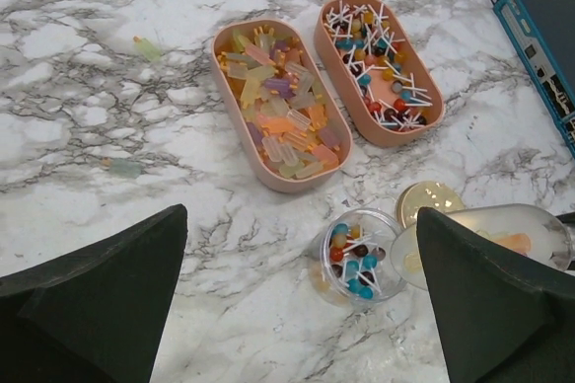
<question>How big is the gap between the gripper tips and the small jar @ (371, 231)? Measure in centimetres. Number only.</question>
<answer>25.9</answer>
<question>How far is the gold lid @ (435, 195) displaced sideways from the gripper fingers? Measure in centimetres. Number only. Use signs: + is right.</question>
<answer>13.8</answer>
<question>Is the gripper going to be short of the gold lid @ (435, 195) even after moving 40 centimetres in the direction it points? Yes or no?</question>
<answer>no</answer>
